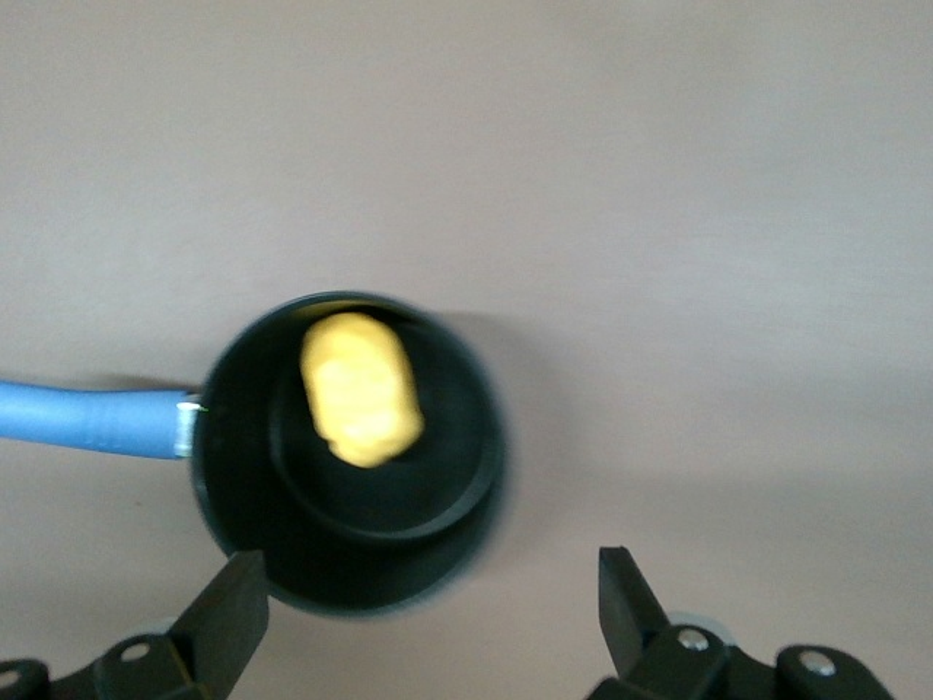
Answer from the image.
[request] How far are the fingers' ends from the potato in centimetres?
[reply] 17.6
